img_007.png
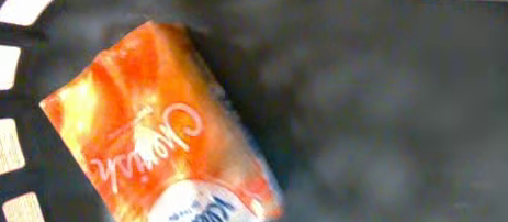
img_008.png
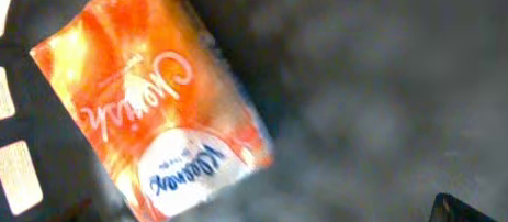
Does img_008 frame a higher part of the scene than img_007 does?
No

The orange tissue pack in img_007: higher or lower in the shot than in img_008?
Lower

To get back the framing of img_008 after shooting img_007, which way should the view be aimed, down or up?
Down

